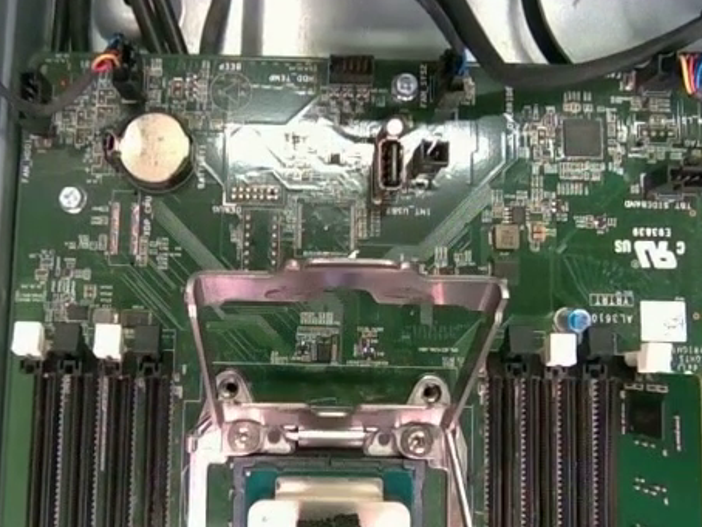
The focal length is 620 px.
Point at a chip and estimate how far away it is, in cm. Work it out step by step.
Pixel: (582, 132)
Edge pixels: (562, 138), (602, 138)
Size in the image = 602 - 562 = 40 px
True size ≈ 1.2 cm
Depth = focal length · true size / size in the image = 620 · 1.2 / 40 = 18.6 cm
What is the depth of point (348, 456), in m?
0.164
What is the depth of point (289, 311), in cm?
17.2
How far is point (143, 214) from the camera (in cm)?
17.5
